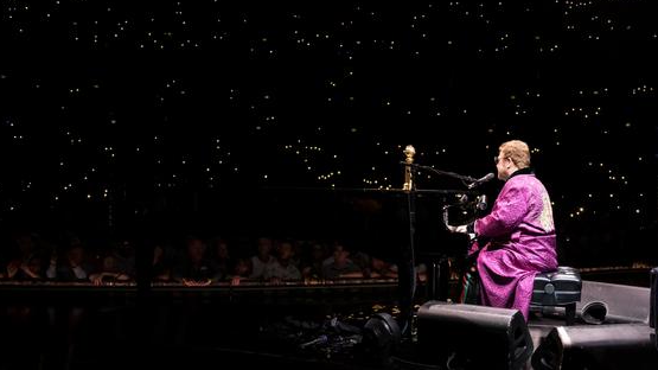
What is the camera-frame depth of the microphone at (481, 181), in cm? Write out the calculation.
Edge pixels: (467, 187), (494, 174)
Real size parallel to the image plane ≈ 19.9 cm
Apparent size = √((494 - 467)² + (187 - 174)²) = 30 px
Focal length ≈ 610 px
Distance = focal length · real size / apparent size = 610 · 19.9 / 30 = 404.6 cm
